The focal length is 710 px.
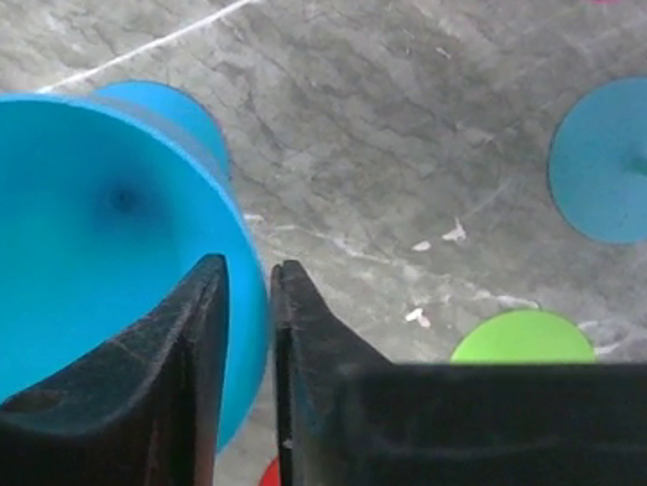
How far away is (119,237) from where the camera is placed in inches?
9.11

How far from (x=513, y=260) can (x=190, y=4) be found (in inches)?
7.08

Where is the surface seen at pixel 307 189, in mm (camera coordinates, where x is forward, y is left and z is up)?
(300, 7, 23)

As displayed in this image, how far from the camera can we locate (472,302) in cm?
32.7

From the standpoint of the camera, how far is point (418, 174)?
12.06 inches

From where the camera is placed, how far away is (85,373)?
0.271ft

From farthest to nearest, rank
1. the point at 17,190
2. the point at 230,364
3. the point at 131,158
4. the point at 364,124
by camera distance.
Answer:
the point at 364,124 → the point at 131,158 → the point at 17,190 → the point at 230,364

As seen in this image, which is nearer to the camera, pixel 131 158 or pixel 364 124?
pixel 131 158

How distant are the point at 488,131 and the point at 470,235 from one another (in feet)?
0.153

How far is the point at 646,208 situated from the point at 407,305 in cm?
11.6

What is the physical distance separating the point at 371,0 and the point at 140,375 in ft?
0.768

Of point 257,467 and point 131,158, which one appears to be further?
point 257,467

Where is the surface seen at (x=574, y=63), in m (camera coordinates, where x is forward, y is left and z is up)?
(0.304, -0.108, 0.077)

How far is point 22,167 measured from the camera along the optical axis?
17.6 cm

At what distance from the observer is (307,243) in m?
0.307

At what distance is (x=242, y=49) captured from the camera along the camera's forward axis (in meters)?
0.280

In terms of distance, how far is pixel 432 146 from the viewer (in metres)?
0.304
